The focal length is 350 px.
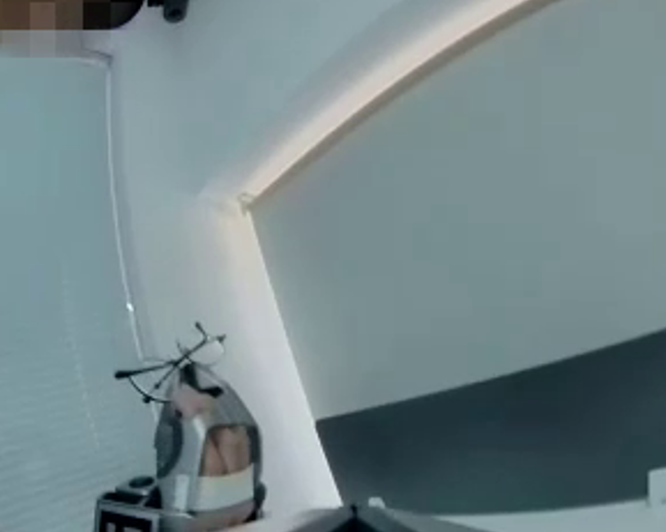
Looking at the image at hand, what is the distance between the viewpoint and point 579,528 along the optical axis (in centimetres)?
34.1

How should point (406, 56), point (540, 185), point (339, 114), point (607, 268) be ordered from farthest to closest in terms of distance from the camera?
1. point (339, 114)
2. point (406, 56)
3. point (540, 185)
4. point (607, 268)

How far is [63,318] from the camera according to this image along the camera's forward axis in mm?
708

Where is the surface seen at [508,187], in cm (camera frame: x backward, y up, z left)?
(-65.2, 16.6, -34.6)

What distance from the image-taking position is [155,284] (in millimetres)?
897

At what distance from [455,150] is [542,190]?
0.680 feet

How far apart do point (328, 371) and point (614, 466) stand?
0.718 meters

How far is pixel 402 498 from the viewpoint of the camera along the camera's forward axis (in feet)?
1.904

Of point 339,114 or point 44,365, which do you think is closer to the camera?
point 44,365

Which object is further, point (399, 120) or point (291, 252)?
point (291, 252)

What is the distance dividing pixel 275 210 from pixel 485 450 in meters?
0.880

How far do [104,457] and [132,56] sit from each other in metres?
1.295

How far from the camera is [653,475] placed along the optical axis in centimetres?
31.1

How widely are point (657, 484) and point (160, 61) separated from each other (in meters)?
1.793

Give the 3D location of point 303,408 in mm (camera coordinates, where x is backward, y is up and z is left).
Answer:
(-1032, -447, 100)

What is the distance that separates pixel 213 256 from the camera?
105.6 cm

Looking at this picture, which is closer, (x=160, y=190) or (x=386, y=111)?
(x=386, y=111)

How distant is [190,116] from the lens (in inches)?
46.31

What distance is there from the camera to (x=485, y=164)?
685mm

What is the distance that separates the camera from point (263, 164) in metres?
1.062

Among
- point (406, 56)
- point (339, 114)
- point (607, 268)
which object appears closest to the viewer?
point (607, 268)

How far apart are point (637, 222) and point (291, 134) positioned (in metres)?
0.853

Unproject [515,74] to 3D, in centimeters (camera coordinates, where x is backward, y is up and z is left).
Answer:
(-64.4, 41.2, -36.6)
